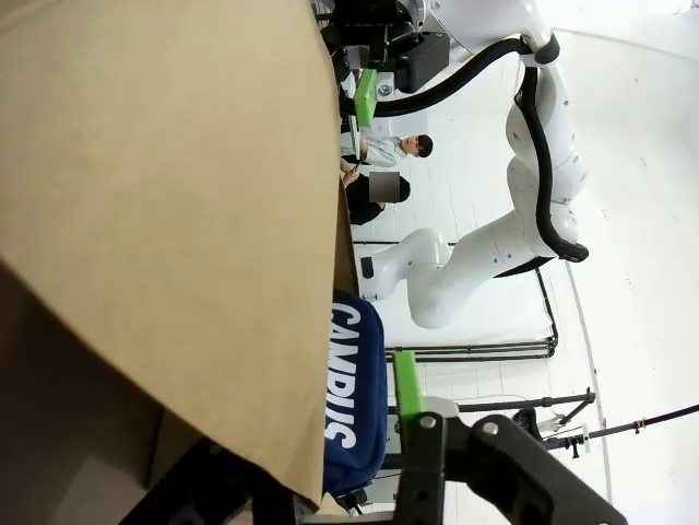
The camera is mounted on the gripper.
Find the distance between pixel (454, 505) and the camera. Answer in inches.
81.1in.
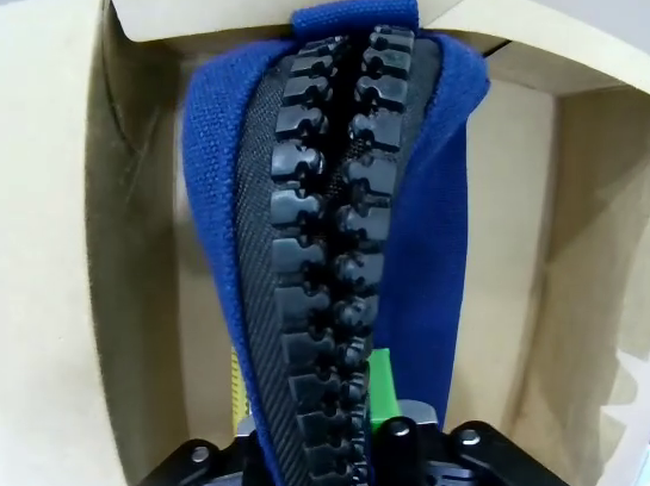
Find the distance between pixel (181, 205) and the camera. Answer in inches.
7.0in.
